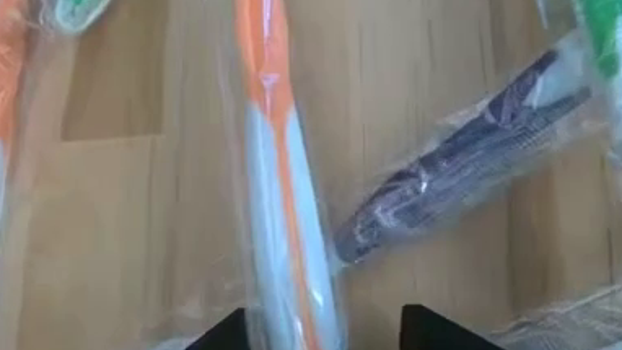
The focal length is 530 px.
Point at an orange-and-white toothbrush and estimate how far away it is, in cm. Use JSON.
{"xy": [289, 251], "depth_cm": 9.8}
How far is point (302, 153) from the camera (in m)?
0.10
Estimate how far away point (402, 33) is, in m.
0.13
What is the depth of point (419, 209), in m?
0.11
